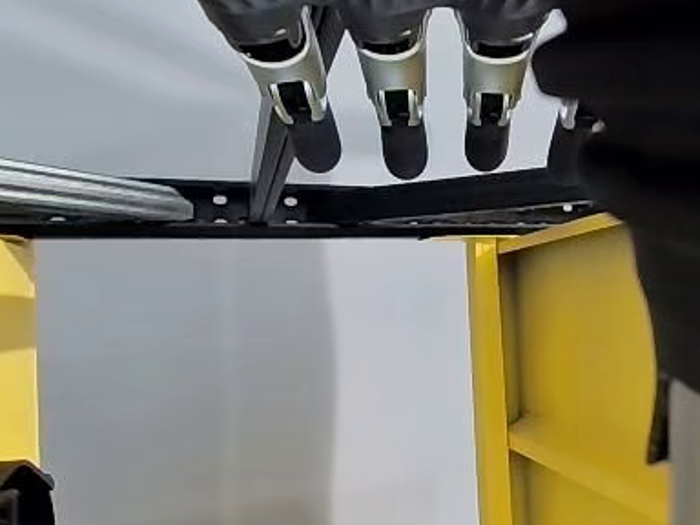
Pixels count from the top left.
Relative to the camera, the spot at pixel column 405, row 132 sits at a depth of 0.224 meters.
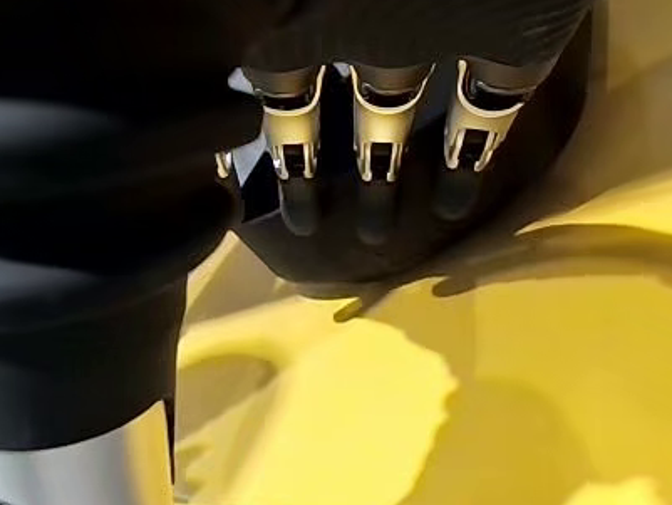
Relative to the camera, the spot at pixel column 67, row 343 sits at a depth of 0.061 meters.
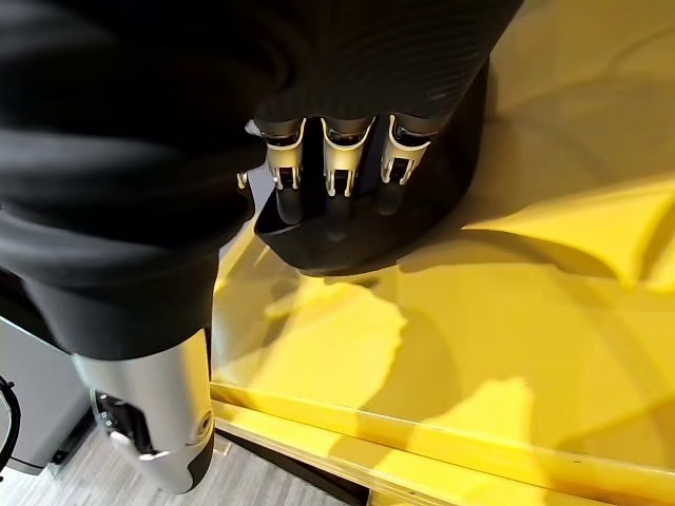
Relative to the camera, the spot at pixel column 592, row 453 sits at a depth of 0.095 meters.
